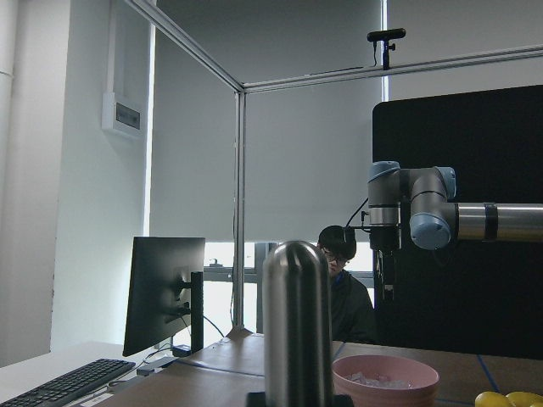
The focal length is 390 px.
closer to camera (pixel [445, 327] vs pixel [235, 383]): pixel [235, 383]
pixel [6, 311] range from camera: 228 centimetres
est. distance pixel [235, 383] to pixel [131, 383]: 30 centimetres
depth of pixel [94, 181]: 250 centimetres
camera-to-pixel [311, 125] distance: 258 centimetres
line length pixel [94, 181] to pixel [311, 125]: 143 centimetres
